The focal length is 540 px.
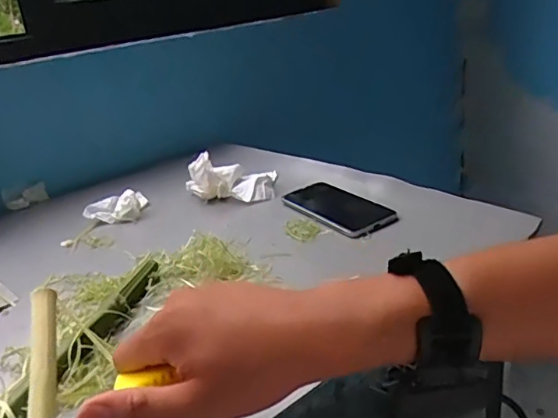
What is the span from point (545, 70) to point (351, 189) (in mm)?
827

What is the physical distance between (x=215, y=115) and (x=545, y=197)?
104.8 centimetres

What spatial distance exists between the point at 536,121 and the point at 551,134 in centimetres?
5.5

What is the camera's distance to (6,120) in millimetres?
822

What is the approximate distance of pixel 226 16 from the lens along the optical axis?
1.394 metres

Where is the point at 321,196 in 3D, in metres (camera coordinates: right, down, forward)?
(0.057, -0.016, 0.726)

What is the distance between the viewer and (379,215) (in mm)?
654

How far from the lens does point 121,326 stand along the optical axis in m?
0.509

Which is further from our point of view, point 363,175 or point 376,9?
point 376,9

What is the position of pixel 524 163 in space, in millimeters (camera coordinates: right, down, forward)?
(702, -130, 1535)

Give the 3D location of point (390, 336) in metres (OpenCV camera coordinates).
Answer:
(0.060, 0.068, 0.289)

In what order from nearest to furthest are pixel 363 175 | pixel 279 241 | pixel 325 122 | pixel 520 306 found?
pixel 520 306, pixel 279 241, pixel 363 175, pixel 325 122

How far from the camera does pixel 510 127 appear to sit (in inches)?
58.82

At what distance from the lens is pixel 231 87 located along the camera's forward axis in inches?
65.19

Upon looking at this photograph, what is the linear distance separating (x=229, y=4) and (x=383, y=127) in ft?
2.279

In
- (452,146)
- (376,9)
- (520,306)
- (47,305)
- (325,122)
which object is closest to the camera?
(520,306)

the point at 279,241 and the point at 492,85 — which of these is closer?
the point at 279,241

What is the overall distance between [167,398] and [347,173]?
543 millimetres

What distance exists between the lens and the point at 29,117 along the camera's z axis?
0.847 metres

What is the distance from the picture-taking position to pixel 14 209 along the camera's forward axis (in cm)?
81.8

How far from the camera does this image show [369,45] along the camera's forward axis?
154.0cm

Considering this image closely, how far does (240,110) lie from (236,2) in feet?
1.666
